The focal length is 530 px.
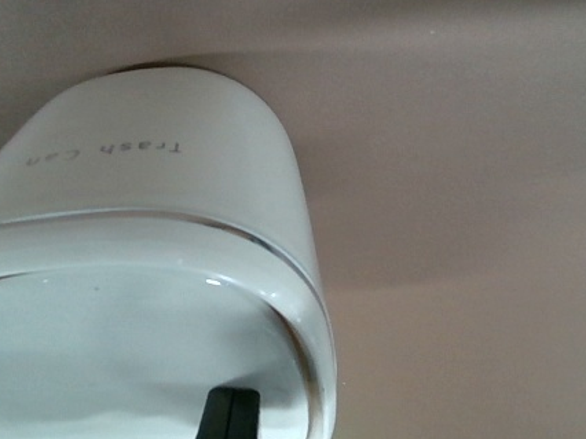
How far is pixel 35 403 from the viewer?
0.151 meters

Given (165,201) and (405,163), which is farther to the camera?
(405,163)

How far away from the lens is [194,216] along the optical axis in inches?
5.24

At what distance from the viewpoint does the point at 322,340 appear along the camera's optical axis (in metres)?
0.146

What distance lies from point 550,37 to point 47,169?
218mm

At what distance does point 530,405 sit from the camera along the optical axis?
40.4 cm

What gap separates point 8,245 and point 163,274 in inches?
1.49

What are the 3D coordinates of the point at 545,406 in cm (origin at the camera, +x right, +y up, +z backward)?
(19.1, -14.2, -40.6)

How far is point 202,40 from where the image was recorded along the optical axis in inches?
9.09

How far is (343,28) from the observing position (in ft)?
0.760

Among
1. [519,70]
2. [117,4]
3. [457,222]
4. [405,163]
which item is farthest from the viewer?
[457,222]

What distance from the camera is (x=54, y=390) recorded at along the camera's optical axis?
0.148 m

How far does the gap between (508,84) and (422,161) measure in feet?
0.174

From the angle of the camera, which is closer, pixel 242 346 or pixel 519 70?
pixel 242 346

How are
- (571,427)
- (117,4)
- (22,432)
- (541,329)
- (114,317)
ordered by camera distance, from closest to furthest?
(114,317)
(22,432)
(117,4)
(541,329)
(571,427)

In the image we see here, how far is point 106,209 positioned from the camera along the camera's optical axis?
0.129m

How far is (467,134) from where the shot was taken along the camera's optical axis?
0.872ft

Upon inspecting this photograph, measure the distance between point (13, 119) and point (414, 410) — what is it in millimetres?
333

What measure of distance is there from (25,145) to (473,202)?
222 millimetres

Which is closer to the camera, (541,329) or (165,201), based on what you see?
(165,201)

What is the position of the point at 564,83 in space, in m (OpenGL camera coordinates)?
(0.127, 0.064, -0.253)

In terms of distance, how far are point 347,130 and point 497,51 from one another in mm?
75

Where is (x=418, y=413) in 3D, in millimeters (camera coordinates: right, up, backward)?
(95, -147, -403)
